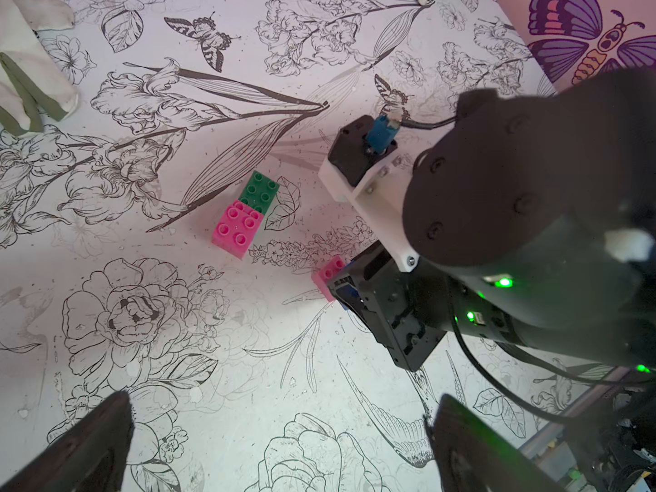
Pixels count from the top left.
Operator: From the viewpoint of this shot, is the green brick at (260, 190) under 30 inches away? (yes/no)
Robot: yes
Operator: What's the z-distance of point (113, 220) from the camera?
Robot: approx. 265 millimetres
